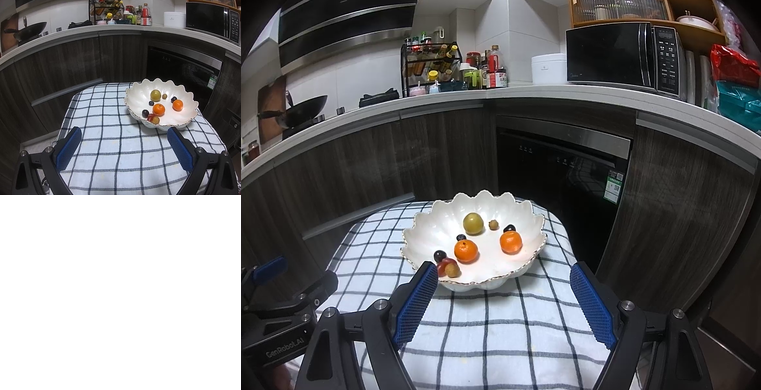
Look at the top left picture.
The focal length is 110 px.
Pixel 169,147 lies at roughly 27.0 cm from the camera.
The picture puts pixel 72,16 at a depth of 81.3 cm.
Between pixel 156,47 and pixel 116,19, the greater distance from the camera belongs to pixel 116,19.
